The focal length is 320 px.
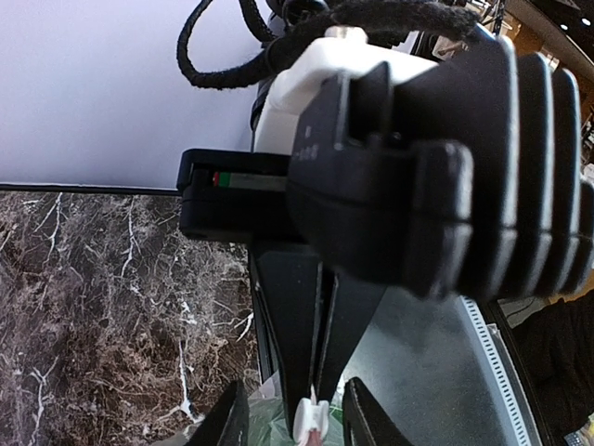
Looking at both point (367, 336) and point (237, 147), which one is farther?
point (237, 147)

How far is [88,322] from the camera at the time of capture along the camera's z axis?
408 millimetres

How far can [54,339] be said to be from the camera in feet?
1.213

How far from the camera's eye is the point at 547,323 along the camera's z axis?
0.662 m

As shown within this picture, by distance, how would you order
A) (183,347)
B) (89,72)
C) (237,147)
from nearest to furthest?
(183,347) < (89,72) < (237,147)

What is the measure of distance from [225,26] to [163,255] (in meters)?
0.415

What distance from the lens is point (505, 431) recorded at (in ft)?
1.366

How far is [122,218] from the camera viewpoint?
56.1cm

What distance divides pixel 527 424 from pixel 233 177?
0.733 metres

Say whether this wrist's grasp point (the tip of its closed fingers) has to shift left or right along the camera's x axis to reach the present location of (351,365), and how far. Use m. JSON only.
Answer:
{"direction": "right", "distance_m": 0.097}

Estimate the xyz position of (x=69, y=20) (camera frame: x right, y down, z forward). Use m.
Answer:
(-0.392, -0.362, 0.391)

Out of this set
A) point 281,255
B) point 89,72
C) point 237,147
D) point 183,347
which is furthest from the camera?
point 237,147

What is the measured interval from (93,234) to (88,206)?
79mm

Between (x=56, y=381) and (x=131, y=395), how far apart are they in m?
0.119

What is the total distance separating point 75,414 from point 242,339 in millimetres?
280

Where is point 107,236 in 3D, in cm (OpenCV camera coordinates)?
(-33.6, 2.2, 52.3)

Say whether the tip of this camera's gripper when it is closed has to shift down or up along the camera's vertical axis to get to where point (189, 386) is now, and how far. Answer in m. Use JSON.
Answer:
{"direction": "down", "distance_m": 0.173}

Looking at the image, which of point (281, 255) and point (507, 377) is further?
point (507, 377)

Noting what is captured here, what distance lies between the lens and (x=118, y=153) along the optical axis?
0.601 metres

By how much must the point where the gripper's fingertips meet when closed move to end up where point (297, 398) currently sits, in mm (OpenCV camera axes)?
(0, 6, 6)

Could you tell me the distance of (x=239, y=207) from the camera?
99 millimetres

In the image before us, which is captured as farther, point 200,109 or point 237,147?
point 237,147

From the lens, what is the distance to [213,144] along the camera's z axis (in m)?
0.632

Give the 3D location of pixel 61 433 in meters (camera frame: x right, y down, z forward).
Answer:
(-0.304, 0.279, 0.285)

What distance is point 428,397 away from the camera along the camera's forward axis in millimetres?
452

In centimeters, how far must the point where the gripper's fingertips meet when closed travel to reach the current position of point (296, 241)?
4.9

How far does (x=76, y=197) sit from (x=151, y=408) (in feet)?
1.481
